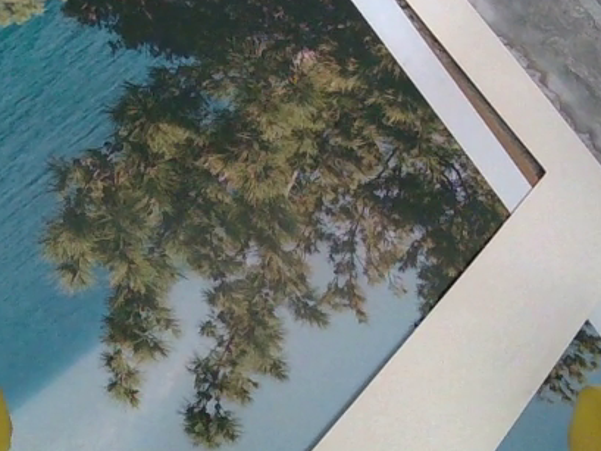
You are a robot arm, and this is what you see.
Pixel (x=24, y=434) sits 6.1 inches from the camera.
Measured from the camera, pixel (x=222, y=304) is 7.0 inches away.
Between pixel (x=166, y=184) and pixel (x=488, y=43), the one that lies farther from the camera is pixel (x=488, y=43).
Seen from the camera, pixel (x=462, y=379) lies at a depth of 8.0 inches.
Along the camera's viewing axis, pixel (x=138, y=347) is 6.6 inches out.
